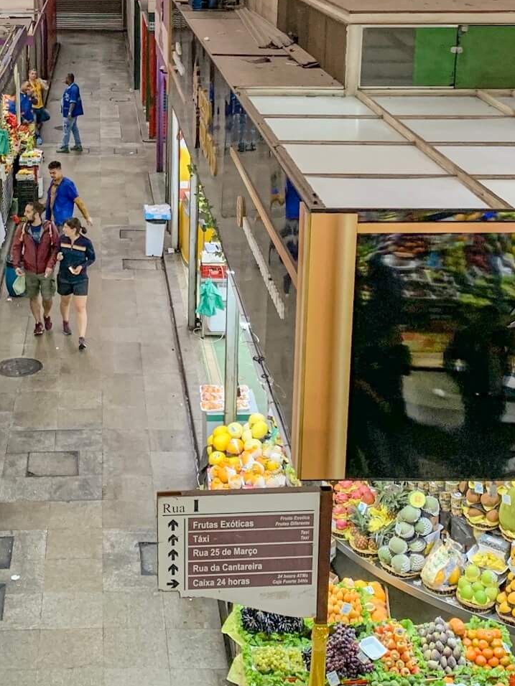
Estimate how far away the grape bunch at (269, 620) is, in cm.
580.1
